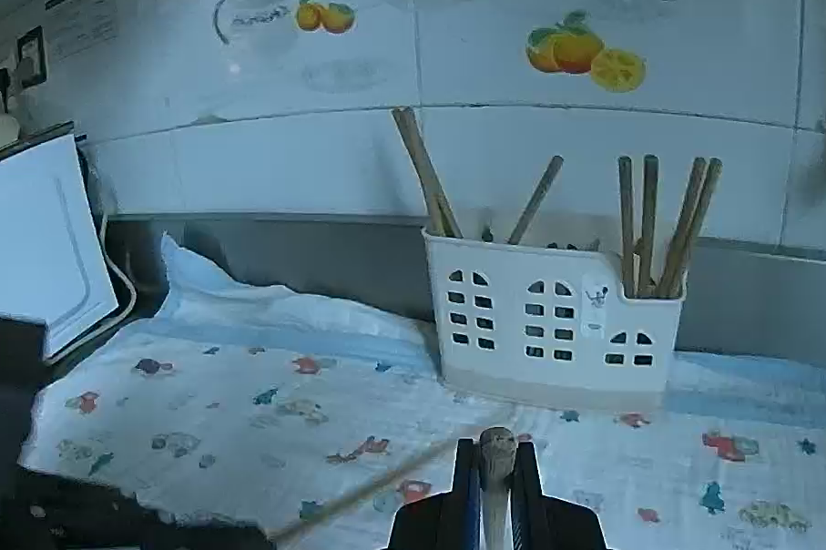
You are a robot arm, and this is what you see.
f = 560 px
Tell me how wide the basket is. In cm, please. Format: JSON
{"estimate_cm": 18.7}
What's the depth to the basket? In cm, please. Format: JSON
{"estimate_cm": 41.4}
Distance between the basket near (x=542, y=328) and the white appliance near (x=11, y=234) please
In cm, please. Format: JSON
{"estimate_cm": 57.6}
